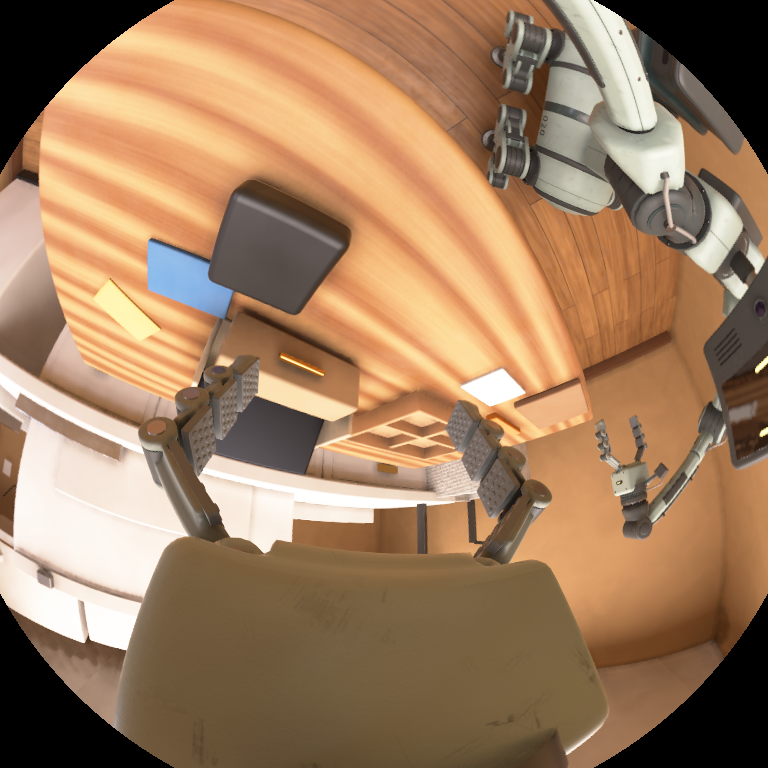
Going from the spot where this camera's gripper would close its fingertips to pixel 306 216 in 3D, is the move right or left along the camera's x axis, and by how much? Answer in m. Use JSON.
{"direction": "left", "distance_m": 0.031}

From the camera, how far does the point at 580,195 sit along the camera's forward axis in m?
0.405

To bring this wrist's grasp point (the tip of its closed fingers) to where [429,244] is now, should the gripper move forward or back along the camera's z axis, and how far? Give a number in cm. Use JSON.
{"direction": "forward", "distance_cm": 2.1}

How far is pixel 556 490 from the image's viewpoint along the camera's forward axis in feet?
5.777

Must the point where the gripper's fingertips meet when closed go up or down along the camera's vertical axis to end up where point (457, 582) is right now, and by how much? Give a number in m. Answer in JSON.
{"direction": "down", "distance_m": 0.030}

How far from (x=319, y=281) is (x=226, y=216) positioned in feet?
0.258

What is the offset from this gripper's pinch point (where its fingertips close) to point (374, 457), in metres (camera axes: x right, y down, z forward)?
(-0.012, 0.198, 0.568)

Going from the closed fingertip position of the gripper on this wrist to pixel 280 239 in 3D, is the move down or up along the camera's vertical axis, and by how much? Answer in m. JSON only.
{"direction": "up", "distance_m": 0.095}

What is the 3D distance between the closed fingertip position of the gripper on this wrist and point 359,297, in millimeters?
107

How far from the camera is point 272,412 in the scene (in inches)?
11.62

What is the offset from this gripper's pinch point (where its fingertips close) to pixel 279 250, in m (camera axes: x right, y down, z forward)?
(-0.051, -0.091, -0.006)

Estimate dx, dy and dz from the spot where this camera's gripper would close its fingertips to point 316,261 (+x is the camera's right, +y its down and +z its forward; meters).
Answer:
(-0.029, -0.085, 0.004)

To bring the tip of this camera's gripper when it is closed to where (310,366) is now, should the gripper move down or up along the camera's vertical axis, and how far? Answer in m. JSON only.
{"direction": "up", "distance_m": 0.023}

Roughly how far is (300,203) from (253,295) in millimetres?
78

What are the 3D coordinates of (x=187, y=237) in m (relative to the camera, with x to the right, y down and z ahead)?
(-0.155, -0.116, 0.144)

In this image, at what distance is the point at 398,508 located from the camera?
2940 mm

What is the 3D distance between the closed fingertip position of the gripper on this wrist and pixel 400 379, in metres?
0.195

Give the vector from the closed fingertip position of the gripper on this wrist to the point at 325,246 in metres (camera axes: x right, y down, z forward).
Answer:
(-0.021, -0.091, -0.006)

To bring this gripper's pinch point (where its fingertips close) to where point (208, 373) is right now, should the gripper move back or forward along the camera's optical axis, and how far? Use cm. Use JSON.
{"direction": "back", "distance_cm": 4.8}

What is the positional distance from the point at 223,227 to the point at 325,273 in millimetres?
77
